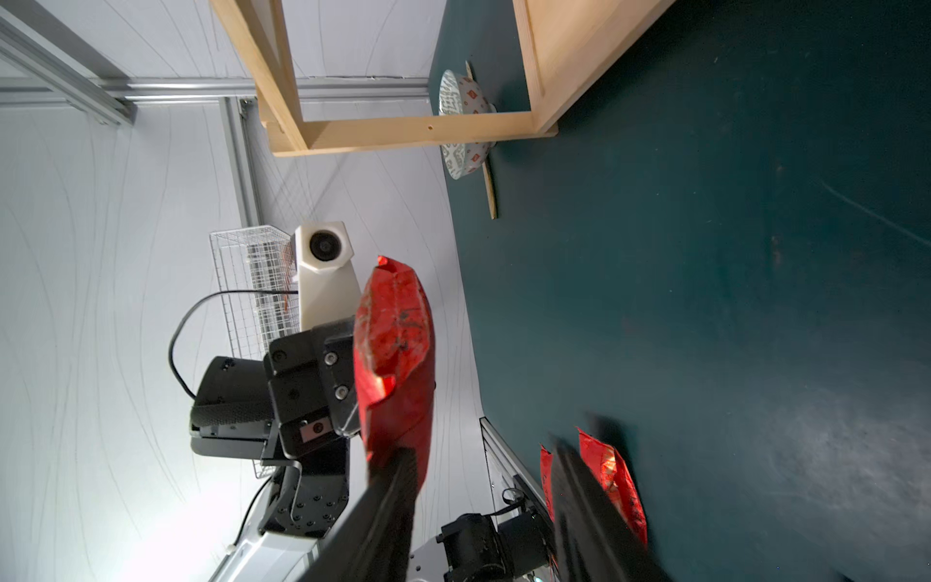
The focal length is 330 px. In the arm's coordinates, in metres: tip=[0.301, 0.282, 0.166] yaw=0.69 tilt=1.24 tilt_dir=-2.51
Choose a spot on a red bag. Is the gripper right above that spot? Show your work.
Red bag: at (602, 459)
Where the gripper would land: (817, 362)
Offset right in the image ≈ -0.089 m
Offset up in the image ≈ -0.152 m
Image right, in the arm's axes = (cos(yaw), sin(yaw)) = (cos(0.69), sin(0.69)) = (0.771, 0.637)
Image up, in the arm's axes = (-sin(yaw), cos(yaw)) = (-0.637, 0.771)
Move = offset right · image right + offset up · image up = -0.089 · (0.771, 0.637) + (-0.152) · (-0.637, 0.771) = (0.028, -0.174) m
Goal = tip + move = (0.301, 0.282) + (0.028, -0.174) = (0.329, 0.108) m
Length of the move = √(0.028² + (-0.174)²) = 0.176 m
Lined up (within 0.02 m)? 0.176 ≥ 0.02, so no
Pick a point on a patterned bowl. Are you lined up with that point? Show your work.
Patterned bowl: at (463, 100)
Where the gripper would land: (817, 362)
Offset right in the image ≈ -0.317 m
Offset up in the image ≈ 0.114 m
Image right, in the arm's axes = (cos(yaw), sin(yaw)) = (cos(0.69), sin(0.69)) = (0.771, 0.637)
Image up, in the arm's axes = (-sin(yaw), cos(yaw)) = (-0.637, 0.771)
Move = offset right · image right + offset up · image up = -0.317 · (0.771, 0.637) + 0.114 · (-0.637, 0.771) = (-0.317, -0.114) m
Goal = tip + move = (0.301, 0.282) + (-0.317, -0.114) = (-0.016, 0.168) m
Length of the move = √((-0.317)² + (-0.114)²) = 0.337 m
Lined up (within 0.02 m)? 0.337 ≥ 0.02, so no
